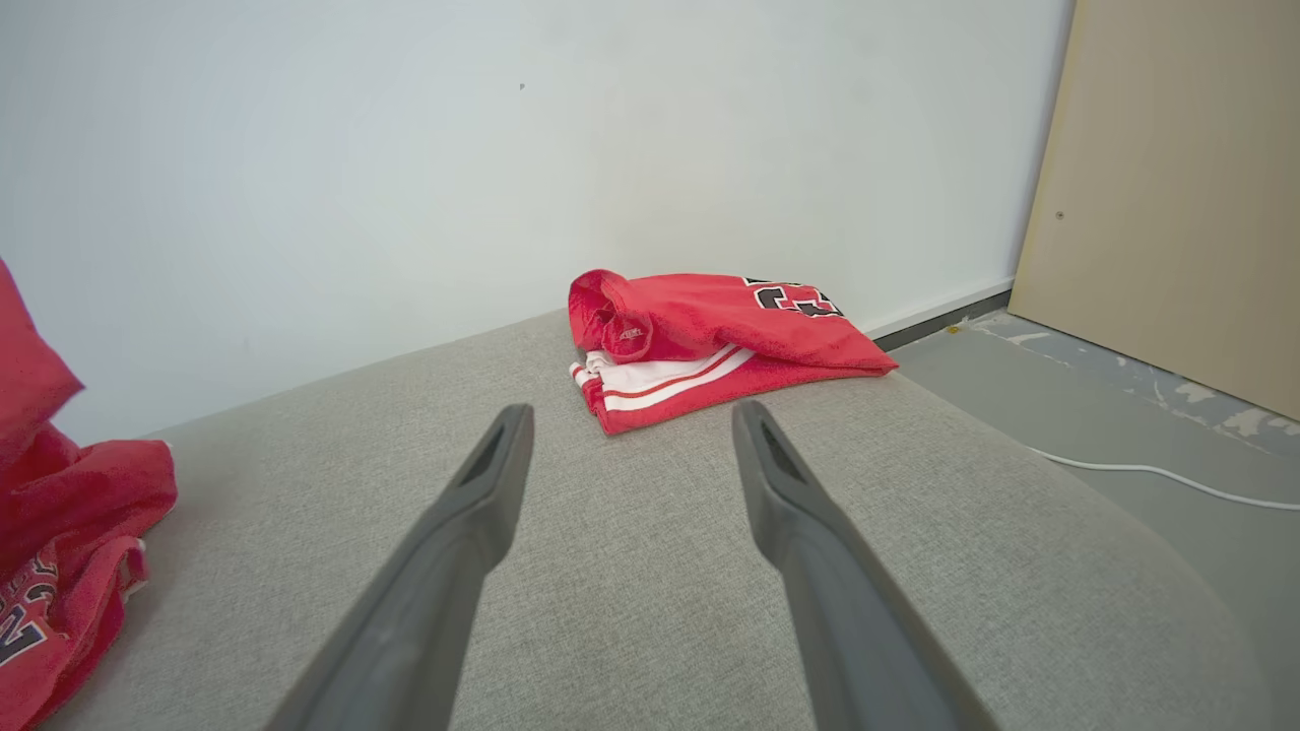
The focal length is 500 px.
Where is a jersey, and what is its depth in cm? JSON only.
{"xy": [712, 339], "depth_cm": 31.2}
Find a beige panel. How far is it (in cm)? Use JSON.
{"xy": [1179, 192], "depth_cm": 74.6}
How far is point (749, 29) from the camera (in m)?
0.63
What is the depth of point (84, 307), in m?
0.49
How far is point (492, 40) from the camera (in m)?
0.54
